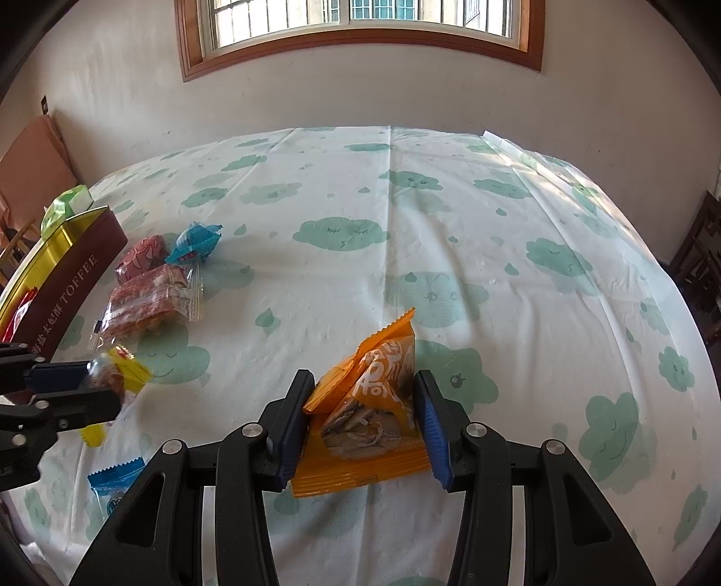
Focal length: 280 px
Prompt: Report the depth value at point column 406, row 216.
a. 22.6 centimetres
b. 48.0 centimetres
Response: a

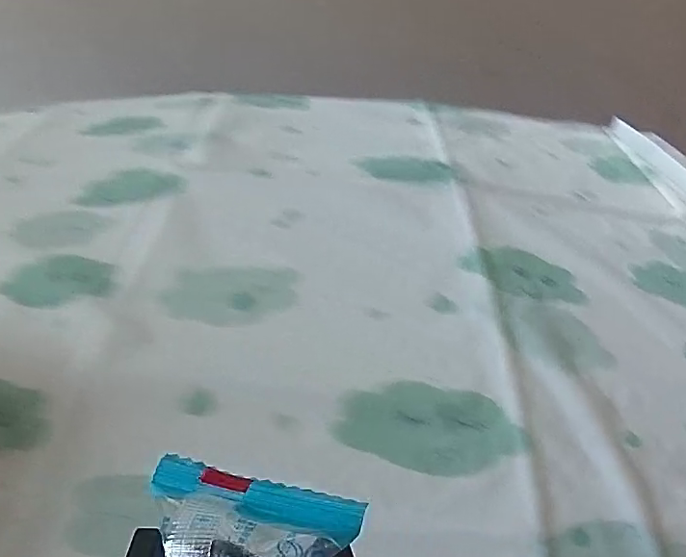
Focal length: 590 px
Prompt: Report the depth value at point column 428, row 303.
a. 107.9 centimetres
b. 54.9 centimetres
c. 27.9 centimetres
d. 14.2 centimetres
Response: c

